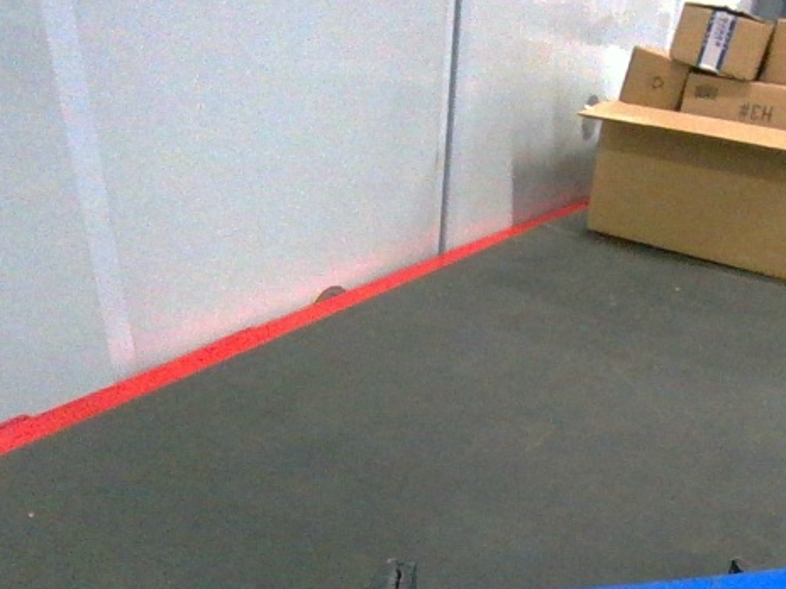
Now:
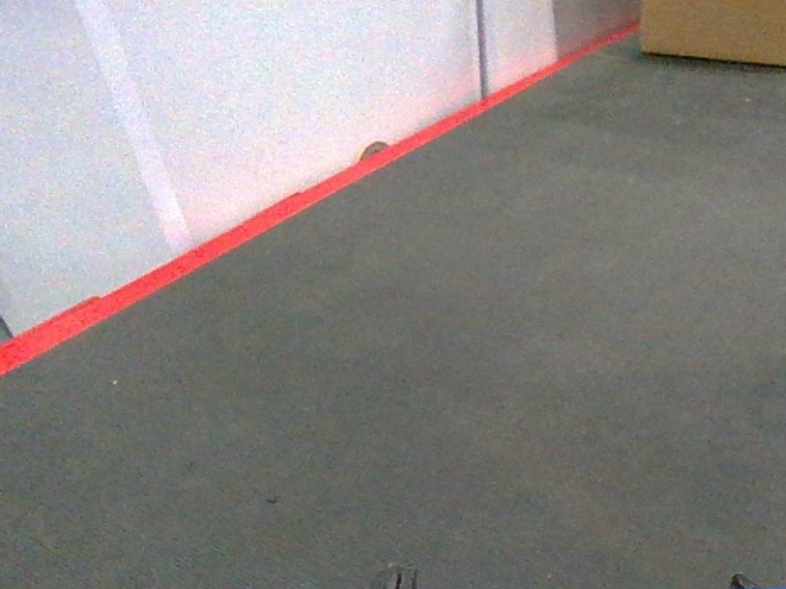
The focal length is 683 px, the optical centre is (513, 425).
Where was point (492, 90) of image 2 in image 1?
[449, 248]
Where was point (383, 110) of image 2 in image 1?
[345, 258]
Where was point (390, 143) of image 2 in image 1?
[348, 288]
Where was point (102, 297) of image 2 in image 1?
[33, 416]
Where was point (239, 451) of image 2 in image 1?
out of view
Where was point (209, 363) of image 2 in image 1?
[135, 503]
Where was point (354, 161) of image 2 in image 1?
[311, 303]
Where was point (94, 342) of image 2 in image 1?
[16, 466]
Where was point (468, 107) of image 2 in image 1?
[425, 262]
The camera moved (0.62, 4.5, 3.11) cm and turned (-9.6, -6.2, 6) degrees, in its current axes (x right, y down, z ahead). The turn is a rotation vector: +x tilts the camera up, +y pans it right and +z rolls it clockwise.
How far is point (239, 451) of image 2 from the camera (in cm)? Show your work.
Match in image 1: out of view, so can't triangulate
Depth by eye ≈ 44.3 cm
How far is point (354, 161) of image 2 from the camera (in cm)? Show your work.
Match in image 1: (311, 303)
Lens distortion: small
With the camera's turn undone = (311, 303) rotated by (9.6, 6.2, -6) degrees = (365, 204)
Parallax in y = 204 - 161 = 43 px
Pixels from centre = 204 - 425 = -221 px
Depth = (focal length · move down - pixels from centre · move ahead) / parallax = (683 · 4.5 - (-221) · 3.11) / 43 = (3073.5 - (-687.31)) / 43 = 3760.81 / 43 = 87.5 cm
